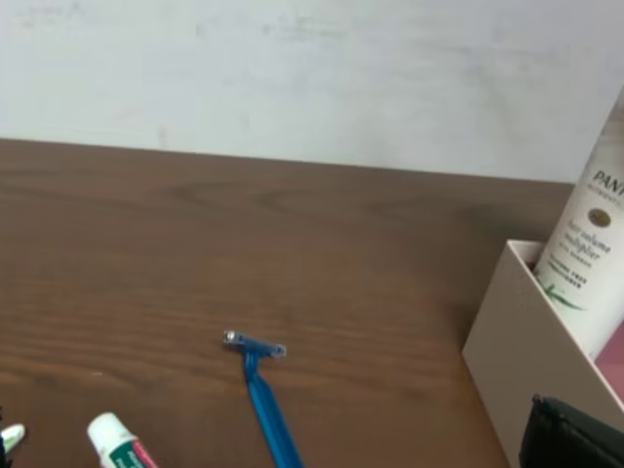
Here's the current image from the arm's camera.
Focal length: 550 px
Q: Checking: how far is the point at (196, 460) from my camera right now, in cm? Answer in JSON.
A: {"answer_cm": 27.5}
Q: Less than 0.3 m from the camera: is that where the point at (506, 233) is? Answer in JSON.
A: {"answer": false}
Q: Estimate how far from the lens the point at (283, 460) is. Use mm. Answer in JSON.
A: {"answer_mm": 280}
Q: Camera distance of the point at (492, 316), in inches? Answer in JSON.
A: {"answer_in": 13.4}
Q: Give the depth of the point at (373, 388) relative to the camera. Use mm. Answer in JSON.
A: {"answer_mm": 341}
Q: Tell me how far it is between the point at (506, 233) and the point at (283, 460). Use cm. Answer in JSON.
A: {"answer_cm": 35.6}
